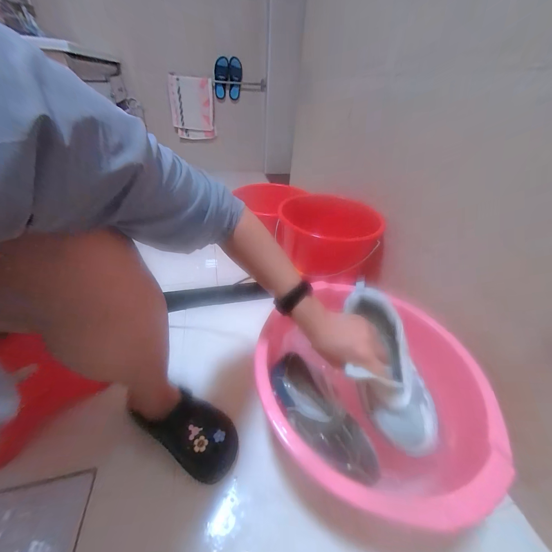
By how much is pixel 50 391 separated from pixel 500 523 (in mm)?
859

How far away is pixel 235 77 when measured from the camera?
1515 millimetres

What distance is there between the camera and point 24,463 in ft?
1.373

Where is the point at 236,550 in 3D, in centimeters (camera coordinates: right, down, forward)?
(-6.1, 42.5, 36.7)

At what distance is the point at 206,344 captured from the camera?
644 mm

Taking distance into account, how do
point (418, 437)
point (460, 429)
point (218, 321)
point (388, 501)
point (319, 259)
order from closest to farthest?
point (388, 501), point (418, 437), point (460, 429), point (319, 259), point (218, 321)

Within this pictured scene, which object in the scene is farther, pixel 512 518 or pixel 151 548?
pixel 512 518

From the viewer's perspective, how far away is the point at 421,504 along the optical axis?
0.277m

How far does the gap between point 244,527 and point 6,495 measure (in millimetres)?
403

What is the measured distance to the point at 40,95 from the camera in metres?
0.113

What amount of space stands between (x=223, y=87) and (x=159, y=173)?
1.816 meters

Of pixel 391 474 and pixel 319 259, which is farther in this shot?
pixel 319 259

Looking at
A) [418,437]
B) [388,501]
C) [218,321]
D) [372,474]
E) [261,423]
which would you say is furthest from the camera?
[218,321]

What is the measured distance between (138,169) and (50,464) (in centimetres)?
57.2

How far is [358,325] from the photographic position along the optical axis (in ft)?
1.121

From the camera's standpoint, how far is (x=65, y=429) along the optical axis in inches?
17.40

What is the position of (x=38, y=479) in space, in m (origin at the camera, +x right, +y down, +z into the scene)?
(-0.412, 0.352, 0.411)

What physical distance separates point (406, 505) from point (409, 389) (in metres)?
0.126

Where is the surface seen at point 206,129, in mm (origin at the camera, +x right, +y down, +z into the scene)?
(-487, -1027, 1665)

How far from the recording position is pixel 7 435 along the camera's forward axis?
1.391 feet

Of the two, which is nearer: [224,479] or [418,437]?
[418,437]

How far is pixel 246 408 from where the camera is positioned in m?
0.529

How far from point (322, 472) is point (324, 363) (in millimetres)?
231
